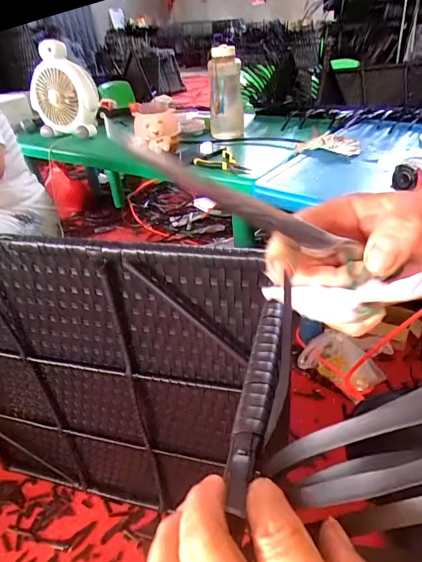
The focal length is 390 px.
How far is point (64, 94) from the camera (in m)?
1.334
